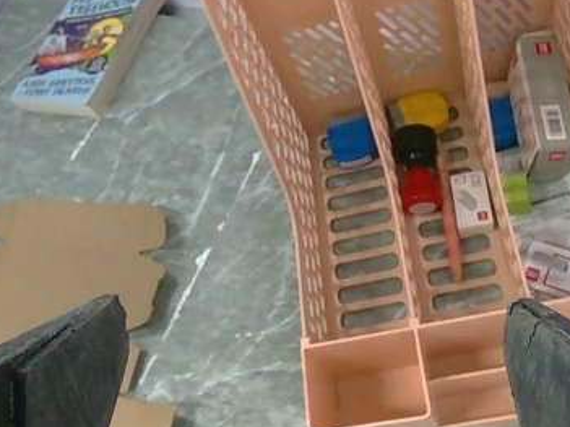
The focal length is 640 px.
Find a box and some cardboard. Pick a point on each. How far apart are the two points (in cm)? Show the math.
Box: pixel (544, 112), depth ≈ 51.4 cm
Cardboard: pixel (140, 426), depth ≈ 55.7 cm
Difference across the image ≈ 43.2 cm
Depth difference = 55.7 − 51.4 = 4.3 cm
Distance = √(difference across the image² + depth difference²) = √(43.2² + 4.3²) = 43.4 cm
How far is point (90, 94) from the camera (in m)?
0.735
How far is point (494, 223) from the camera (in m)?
0.548
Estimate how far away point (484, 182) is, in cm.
55.7
